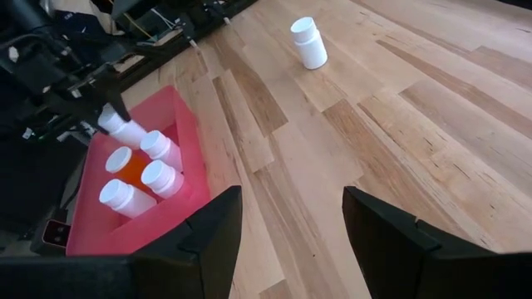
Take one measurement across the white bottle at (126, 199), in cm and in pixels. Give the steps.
Physical size ≈ 3.9 cm
Endpoints: (119, 212), (134, 186)
Size in the image = √((134 − 119)² + (212 − 186)²) = 30 px
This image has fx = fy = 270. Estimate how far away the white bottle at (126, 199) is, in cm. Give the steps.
Depth = focal length × physical size ÷ size in the image = 270 × 3.9 ÷ 30 = 35.1 cm
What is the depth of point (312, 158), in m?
0.34
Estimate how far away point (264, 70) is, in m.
0.50
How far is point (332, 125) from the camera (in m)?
0.36
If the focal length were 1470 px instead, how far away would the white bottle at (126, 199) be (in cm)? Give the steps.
Depth = focal length × physical size ÷ size in the image = 1470 × 3.9 ÷ 30 = 191.1 cm
